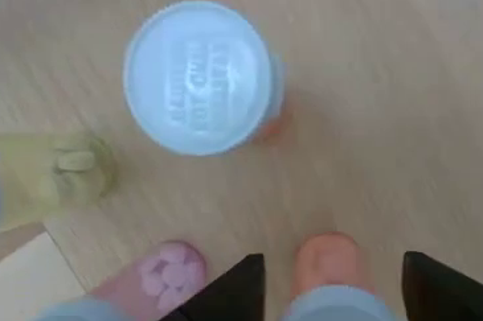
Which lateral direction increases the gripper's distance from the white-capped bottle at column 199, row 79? right
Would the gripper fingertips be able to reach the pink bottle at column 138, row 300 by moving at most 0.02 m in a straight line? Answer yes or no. No.
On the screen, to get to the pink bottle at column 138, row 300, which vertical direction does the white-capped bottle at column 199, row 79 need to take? down
